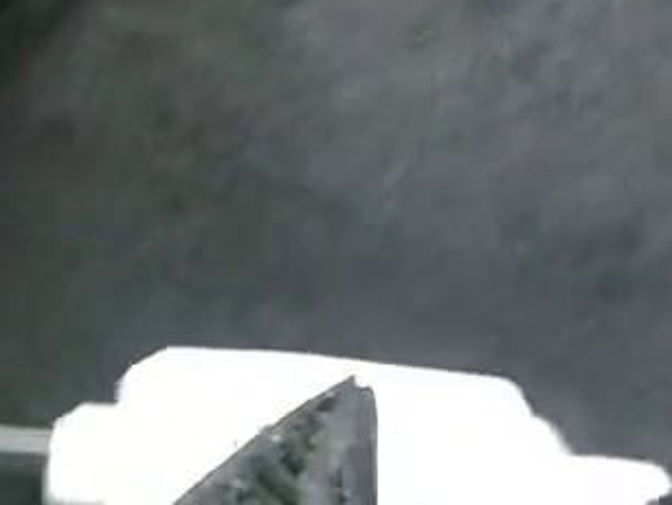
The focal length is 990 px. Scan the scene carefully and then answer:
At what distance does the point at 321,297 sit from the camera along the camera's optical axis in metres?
0.146

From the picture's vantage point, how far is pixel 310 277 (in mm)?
147

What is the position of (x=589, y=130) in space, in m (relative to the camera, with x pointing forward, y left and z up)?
(0.157, -0.040, 0.020)

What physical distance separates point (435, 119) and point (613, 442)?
56 millimetres

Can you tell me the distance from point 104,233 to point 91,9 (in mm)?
34

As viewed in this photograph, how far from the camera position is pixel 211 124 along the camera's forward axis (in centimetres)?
15.1

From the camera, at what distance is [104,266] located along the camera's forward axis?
5.69 inches

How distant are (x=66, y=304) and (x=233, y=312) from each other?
22 mm

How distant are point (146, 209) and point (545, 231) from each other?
0.059 m

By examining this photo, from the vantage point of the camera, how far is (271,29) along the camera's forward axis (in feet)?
0.508

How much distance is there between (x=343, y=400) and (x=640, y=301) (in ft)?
0.181

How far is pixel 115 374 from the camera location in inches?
5.57

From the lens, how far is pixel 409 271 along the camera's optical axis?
14.8 centimetres

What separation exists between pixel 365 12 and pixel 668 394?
76mm

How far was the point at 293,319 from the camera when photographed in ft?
0.477

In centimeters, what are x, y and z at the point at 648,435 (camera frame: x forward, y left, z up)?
(14.7, -4.7, -2.8)

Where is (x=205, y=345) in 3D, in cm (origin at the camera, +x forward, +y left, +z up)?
(14.3, 1.8, -1.3)

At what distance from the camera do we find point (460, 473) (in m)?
0.120
